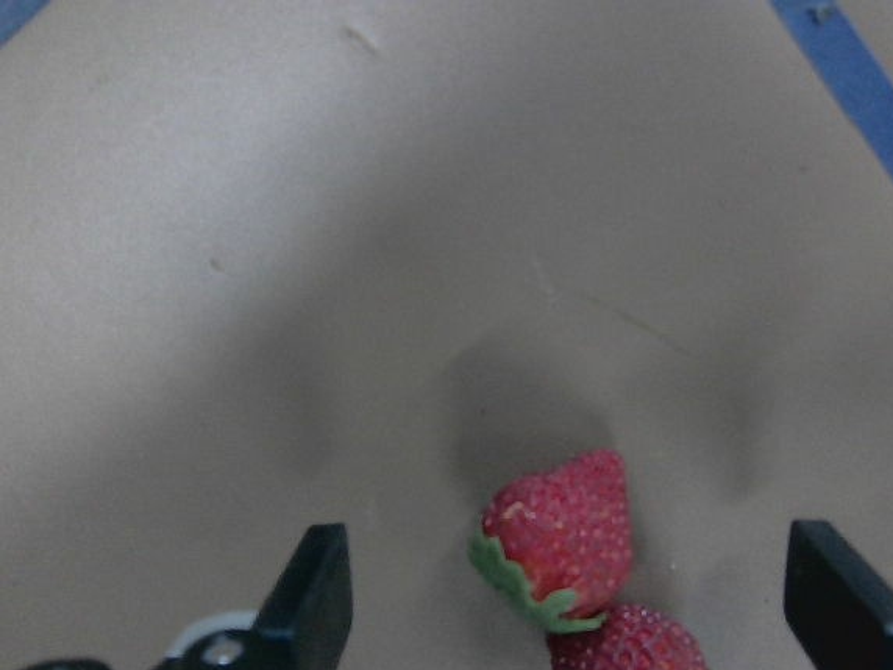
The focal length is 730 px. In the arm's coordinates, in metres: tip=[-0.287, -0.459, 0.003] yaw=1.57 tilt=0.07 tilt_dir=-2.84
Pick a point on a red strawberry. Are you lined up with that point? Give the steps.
Red strawberry: pixel (553, 539)
Spot straight below the gripper: (564, 549)
Offset right in the picture ≈ -0.003 m
Offset up in the picture ≈ 0.013 m
Picture right, in the arm's axes = (cos(yaw), sin(yaw)) = (cos(1.57), sin(1.57)) = (0.001, 1.000)
Picture up, in the arm's axes = (-sin(yaw), cos(yaw)) = (-1.000, 0.001)
Move = offset right × picture right + offset up × picture up = -0.003 × (0.001, 1.000) + 0.013 × (-1.000, 0.001) = (-0.013, -0.003) m
New position = tip + move = (-0.287, -0.459) + (-0.013, -0.003) = (-0.300, -0.462) m
Distance to move = √((-0.013)² + (-0.003)²) = 0.013 m
Lined up (within 0.02 m)? 0.013 < 0.02, so yes
